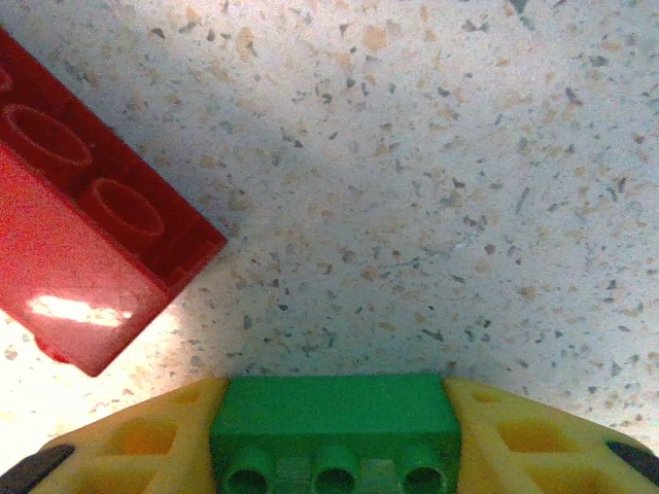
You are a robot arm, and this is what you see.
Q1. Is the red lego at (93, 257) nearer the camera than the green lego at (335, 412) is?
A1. yes

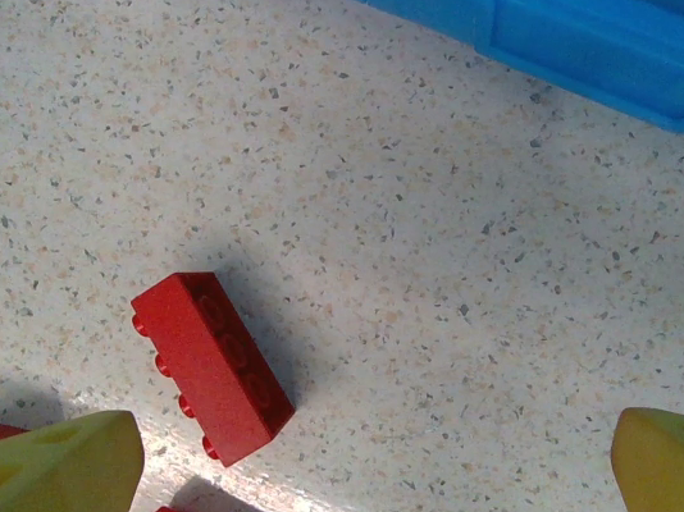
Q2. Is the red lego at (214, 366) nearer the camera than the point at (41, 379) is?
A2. yes

